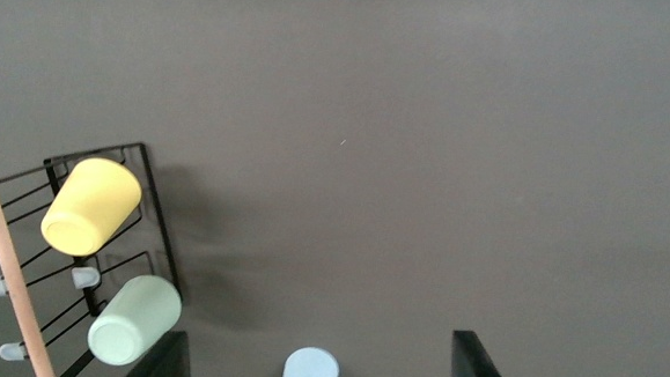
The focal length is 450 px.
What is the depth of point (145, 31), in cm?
53.0
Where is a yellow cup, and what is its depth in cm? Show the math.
Pixel: (100, 193)
Edges: (55, 249), (122, 165)
Span in pixels = √((122 − 55)² + (249 − 165)²) = 107 px
Actual span ≈ 10.6 cm
Depth = focal length × actual span / span in pixels = 450 × 10.6 / 107 = 44.6 cm
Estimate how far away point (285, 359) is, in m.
0.635
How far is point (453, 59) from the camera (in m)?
0.519
